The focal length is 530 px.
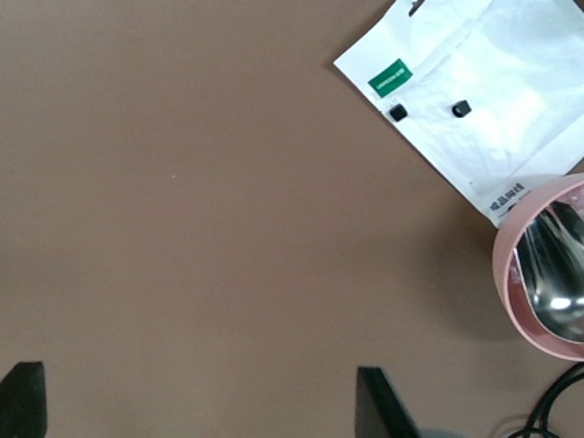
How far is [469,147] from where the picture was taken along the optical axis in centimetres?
58.2

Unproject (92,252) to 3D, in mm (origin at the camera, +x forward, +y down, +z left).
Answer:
(587, 38, 227)

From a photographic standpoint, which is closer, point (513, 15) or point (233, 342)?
point (513, 15)

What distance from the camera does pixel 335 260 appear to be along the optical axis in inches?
24.35

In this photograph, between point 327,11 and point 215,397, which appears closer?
point 327,11

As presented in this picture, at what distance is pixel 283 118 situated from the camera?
0.560 m

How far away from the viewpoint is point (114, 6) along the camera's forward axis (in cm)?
50.6

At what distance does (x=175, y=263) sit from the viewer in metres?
0.601

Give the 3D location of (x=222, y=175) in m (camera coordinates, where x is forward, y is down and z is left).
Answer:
(0.573, -0.047, 0.077)

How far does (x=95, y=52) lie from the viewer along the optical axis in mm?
519

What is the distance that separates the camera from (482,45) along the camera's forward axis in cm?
54.9

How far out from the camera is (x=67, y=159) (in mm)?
551

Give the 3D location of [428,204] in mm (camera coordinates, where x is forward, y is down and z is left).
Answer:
(607, -17, -151)

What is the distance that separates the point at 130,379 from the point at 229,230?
229mm

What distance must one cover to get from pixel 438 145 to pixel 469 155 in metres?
0.036

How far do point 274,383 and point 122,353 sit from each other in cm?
18.9

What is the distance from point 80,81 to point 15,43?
7.5 centimetres

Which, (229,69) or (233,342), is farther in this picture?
(233,342)

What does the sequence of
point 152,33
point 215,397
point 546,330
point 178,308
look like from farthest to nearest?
point 215,397 > point 178,308 > point 546,330 > point 152,33

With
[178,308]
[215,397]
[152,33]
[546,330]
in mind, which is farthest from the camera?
[215,397]

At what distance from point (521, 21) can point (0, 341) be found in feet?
2.233

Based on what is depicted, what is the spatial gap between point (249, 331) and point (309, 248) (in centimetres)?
12.6

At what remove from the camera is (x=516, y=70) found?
0.560 m
